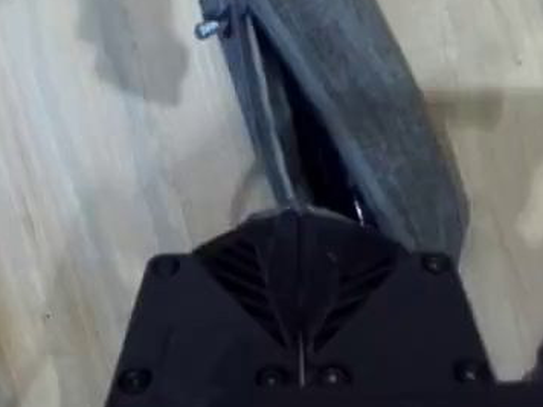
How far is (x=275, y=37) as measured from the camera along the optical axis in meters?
0.224

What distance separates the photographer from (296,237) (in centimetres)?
17.3

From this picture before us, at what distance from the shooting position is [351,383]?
0.411 ft

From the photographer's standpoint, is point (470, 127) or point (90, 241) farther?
point (90, 241)

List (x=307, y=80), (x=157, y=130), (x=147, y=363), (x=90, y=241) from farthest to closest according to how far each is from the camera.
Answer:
(x=90, y=241), (x=157, y=130), (x=307, y=80), (x=147, y=363)

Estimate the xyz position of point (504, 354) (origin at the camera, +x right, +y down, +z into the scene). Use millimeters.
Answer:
(134, 87, 319)

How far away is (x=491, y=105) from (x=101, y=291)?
0.902 feet

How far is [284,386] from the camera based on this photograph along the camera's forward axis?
0.121 metres

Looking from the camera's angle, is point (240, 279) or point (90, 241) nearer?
point (240, 279)

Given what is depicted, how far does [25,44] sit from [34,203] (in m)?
0.105

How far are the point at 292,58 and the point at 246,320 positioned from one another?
0.394ft

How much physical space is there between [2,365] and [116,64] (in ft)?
0.782

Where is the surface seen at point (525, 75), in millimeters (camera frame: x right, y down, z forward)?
(135, -68, 289)

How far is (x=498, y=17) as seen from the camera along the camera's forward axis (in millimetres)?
287

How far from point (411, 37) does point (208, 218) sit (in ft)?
0.535

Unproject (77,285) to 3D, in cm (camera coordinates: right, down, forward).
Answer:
(-13.2, 5.6, 39.0)

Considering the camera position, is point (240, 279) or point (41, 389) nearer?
point (240, 279)

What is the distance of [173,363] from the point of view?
0.135 meters

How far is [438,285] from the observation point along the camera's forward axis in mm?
152

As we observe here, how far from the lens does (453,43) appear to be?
29.5 cm

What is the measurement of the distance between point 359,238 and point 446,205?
0.098 m

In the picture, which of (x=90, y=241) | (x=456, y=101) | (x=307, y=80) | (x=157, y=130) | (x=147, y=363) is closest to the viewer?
(x=147, y=363)

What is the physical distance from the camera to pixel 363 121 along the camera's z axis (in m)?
0.234
